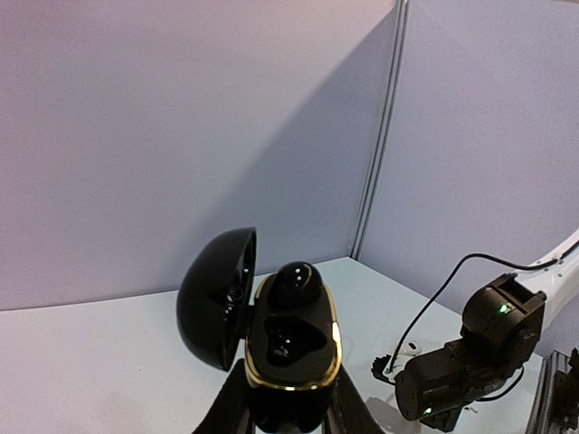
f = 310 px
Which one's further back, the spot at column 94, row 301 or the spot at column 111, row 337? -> The spot at column 94, row 301.
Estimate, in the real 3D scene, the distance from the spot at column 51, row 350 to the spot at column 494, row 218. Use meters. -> ~1.022 meters.
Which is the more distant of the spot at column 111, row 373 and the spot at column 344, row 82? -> The spot at column 344, row 82.
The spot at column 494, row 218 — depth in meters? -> ~0.706 meters.
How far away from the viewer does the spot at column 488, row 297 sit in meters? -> ~0.256 meters.
